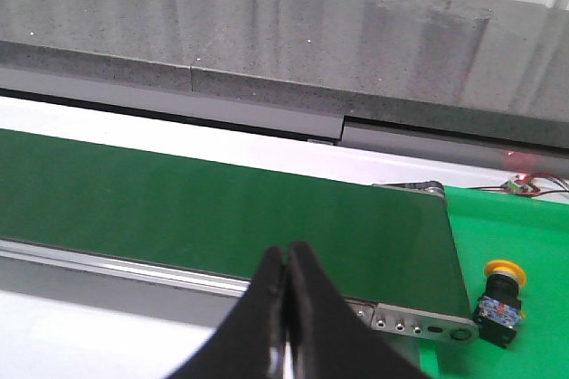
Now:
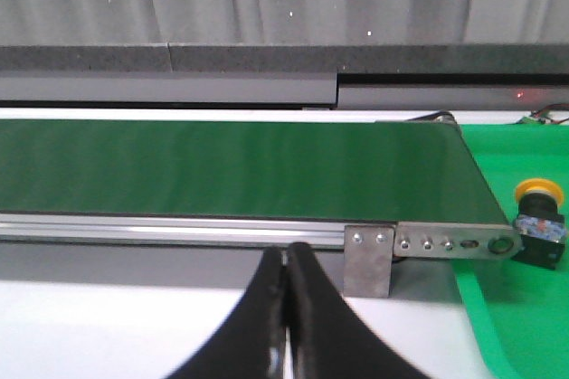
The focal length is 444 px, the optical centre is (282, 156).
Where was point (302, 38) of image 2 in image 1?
[316, 76]
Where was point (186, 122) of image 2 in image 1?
[201, 161]
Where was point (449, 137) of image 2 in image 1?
[435, 212]
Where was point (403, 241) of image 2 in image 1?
[380, 321]
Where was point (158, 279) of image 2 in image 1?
[164, 310]
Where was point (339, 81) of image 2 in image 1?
[345, 121]
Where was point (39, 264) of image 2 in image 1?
[59, 281]
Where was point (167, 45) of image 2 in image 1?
[190, 67]
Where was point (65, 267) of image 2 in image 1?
[82, 287]
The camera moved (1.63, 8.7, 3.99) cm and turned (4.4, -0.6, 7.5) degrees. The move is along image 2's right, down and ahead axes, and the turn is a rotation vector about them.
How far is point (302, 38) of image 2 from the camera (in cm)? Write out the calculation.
In image 1: (316, 76)
Lens distortion: small
Without the rotation = (316, 76) rotated by (-4.4, 0.6, -7.5) degrees = (312, 107)
Shift in y = 107 - 38 = 69 px
Pixels from centre = 107 - 156 = -49 px
Depth = (focal length * move down - pixels from centre * move ahead) / shift = (444 * 8.7 - (-49) * 3.99) / 69 = (3862.8 - (-195.51)) / 69 = 4058.31 / 69 = 58.8 cm
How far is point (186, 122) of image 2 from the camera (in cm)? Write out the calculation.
In image 1: (201, 161)
Lens distortion: small
Without the rotation = (201, 161) rotated by (-4.4, 0.6, -7.5) degrees = (209, 205)
Shift in y = 205 - 122 = 83 px
Pixels from centre = 205 - 156 = 49 px
Depth = (focal length * move down - pixels from centre * move ahead) / shift = (444 * 8.7 - 49 * 3.99) / 83 = (3862.8 - 195.51) / 83 = 3667.29 / 83 = 44.2 cm
